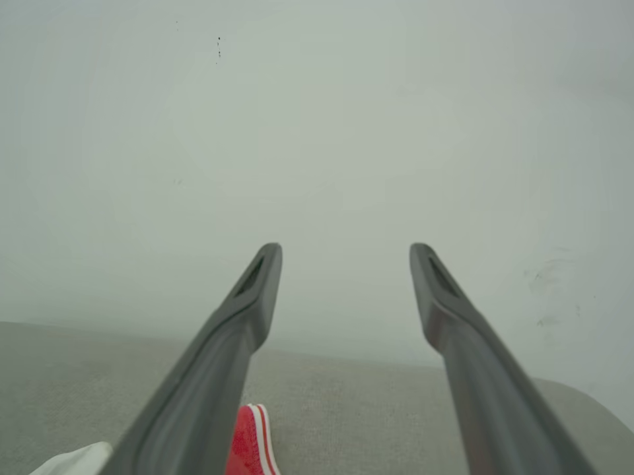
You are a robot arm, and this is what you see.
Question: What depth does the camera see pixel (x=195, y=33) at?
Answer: 61.4 centimeters

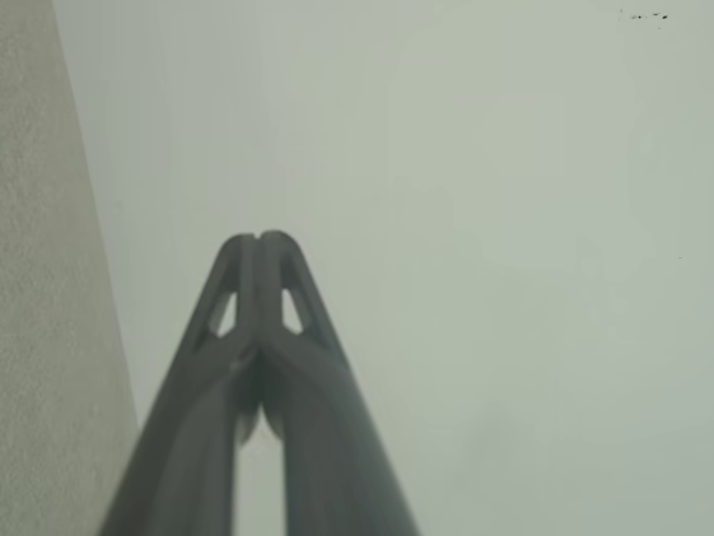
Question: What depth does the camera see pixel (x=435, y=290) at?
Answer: 79.5 centimeters

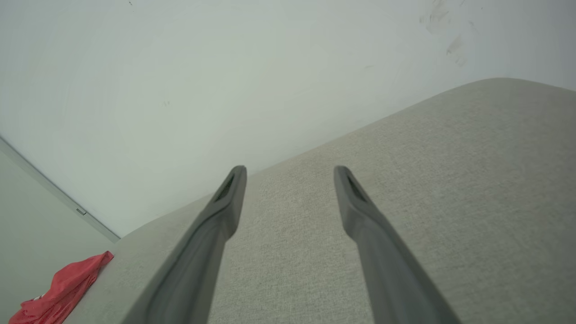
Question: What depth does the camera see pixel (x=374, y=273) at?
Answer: 6.7 centimeters

